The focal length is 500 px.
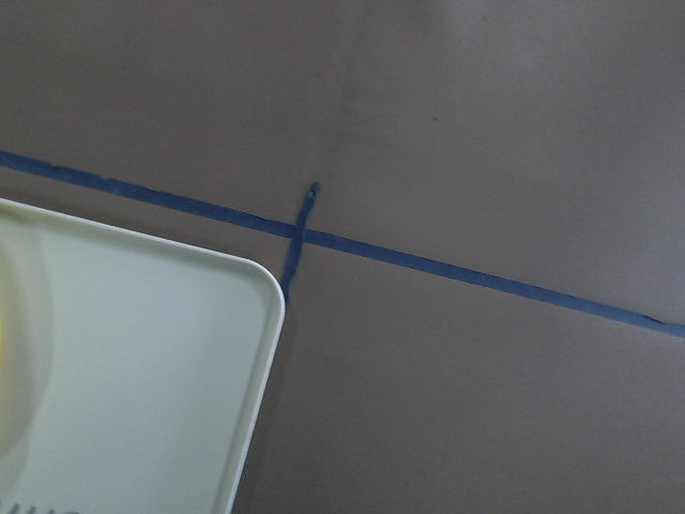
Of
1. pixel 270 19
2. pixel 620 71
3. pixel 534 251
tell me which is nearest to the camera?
pixel 270 19

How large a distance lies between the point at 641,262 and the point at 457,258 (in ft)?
0.53

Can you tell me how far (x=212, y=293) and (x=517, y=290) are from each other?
0.23 m

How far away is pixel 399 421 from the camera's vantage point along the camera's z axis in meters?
0.36

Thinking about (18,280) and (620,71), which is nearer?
(18,280)

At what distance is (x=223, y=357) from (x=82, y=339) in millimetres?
88

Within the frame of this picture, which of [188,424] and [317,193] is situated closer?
[188,424]

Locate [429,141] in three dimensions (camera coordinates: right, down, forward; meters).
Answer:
(0.065, -0.088, 0.373)

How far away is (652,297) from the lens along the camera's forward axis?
0.40m

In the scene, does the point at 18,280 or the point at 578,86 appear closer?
the point at 18,280

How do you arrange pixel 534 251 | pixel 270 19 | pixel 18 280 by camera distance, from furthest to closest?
pixel 534 251
pixel 270 19
pixel 18 280

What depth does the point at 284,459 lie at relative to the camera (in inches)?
13.35

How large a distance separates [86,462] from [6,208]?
167 mm

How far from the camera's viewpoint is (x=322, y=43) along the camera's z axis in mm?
360

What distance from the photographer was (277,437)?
13.34 inches

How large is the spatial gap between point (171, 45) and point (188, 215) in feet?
0.39

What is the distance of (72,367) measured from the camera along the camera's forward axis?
31.4 centimetres

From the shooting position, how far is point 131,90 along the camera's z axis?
332 mm

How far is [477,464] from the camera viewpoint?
36.6cm

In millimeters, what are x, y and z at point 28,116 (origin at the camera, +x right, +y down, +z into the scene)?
(-202, -92, 319)

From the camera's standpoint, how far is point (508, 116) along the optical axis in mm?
387

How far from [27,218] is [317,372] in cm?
21.2

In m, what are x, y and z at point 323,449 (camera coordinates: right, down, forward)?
(-0.013, 0.131, 0.345)
